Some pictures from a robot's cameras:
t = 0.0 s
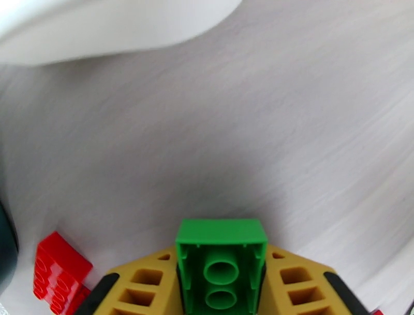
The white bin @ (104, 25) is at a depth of 58 mm.
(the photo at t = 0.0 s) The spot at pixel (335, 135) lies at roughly 85 mm from the camera.
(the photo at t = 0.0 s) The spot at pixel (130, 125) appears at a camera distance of 83 mm.
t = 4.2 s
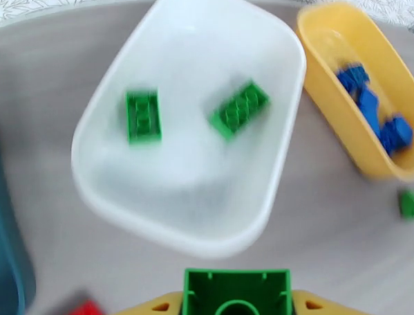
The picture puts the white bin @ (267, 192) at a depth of 225 mm.
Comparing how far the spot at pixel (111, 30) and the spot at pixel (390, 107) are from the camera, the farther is the spot at pixel (390, 107).
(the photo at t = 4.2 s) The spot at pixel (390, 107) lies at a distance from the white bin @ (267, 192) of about 292 mm.
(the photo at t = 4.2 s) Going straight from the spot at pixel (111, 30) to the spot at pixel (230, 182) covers 219 mm.
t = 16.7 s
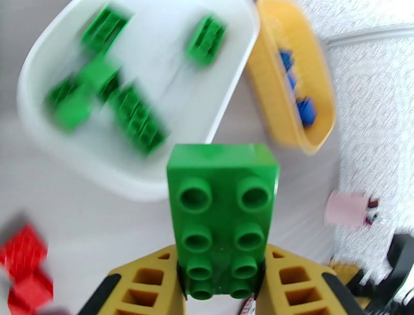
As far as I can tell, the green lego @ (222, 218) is 64 mm from the camera.
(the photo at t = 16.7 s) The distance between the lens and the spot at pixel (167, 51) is 217 mm.
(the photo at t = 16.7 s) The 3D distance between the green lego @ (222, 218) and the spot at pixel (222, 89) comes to 151 mm.
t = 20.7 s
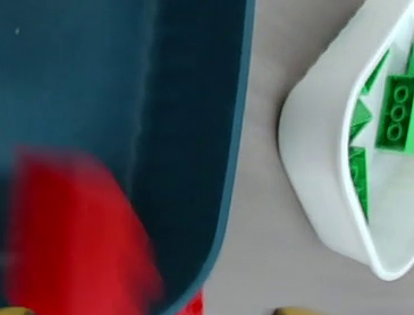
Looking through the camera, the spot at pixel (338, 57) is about 286 mm away.
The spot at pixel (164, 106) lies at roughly 227 mm from the camera.
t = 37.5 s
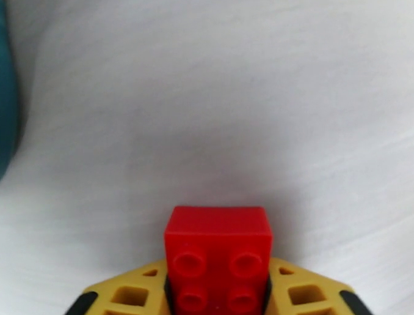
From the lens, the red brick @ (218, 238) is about 66 mm away.
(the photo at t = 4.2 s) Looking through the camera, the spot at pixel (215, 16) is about 290 mm away.
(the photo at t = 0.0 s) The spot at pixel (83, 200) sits 86 mm from the camera.
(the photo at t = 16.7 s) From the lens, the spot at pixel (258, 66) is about 269 mm away.
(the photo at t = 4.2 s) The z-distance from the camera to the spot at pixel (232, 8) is 277 mm.
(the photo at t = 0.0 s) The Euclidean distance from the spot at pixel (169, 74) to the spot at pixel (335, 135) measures 75 mm.
